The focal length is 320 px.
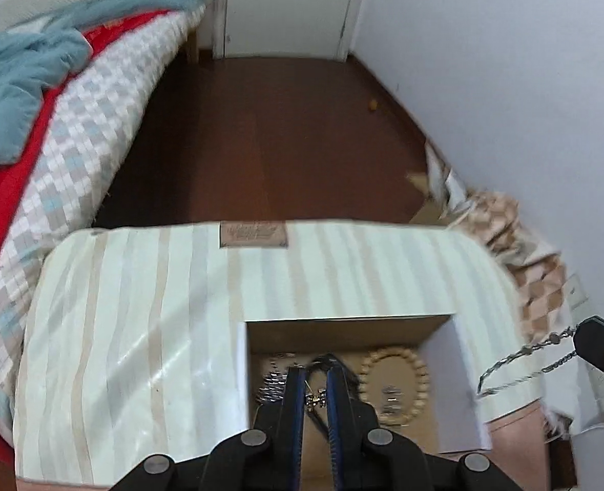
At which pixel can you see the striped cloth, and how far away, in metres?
(131, 330), 0.254 metres

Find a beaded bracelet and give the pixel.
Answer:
(395, 392)

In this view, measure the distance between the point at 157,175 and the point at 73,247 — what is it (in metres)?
0.804

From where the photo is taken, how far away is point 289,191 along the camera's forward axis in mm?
1052

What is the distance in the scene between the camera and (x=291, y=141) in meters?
1.238

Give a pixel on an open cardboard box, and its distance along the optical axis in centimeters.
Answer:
(459,382), 21.7 centimeters

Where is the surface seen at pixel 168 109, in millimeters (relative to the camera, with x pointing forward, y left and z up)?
(1309, 631, 666)

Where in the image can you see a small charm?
[317,400]

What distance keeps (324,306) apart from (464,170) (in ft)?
3.441

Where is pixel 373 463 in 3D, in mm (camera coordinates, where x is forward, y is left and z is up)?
(65, -18, -55)

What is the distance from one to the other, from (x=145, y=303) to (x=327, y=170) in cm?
97.0

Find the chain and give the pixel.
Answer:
(516, 361)

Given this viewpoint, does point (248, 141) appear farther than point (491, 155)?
Yes

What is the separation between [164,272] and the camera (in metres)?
0.299

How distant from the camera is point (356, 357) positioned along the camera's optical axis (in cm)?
27.1

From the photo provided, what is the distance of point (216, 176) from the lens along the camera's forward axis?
1.054m

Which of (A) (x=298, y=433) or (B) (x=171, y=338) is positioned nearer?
(A) (x=298, y=433)

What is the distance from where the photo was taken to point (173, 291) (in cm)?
28.5

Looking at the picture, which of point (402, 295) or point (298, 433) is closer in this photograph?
point (298, 433)

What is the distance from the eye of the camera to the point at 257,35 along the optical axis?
1.754 metres

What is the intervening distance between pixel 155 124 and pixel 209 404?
134.0 centimetres

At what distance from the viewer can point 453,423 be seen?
214 mm
